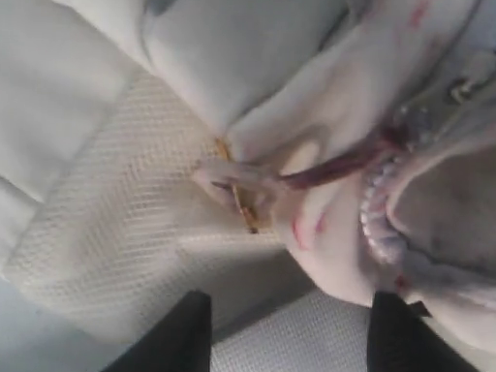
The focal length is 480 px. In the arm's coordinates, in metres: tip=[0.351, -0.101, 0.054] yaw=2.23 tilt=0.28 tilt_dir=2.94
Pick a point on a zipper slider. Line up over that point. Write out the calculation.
Zipper slider: at (429, 114)
Where the gripper would land: (282, 301)
Gap right in the picture ≈ 0.023 m
Gap up in the picture ≈ 0.051 m
Picture right, in the arm's axes = (cos(yaw), sin(yaw)) = (cos(2.23), sin(2.23)) = (-0.612, 0.790)
Picture up, in the arm's axes = (-sin(yaw), cos(yaw)) = (-0.790, -0.612)
Move = gap right × picture right + gap up × picture up = 0.023 × (-0.612, 0.790) + 0.051 × (-0.790, -0.612) = (-0.054, -0.013) m
Goal = tip + move = (0.351, -0.101) + (-0.054, -0.013) = (0.297, -0.114) m
Distance to move = √((-0.054)² + (-0.013)²) = 0.056 m
Lined up already (within 0.02 m)? 0.056 ≥ 0.02, so no
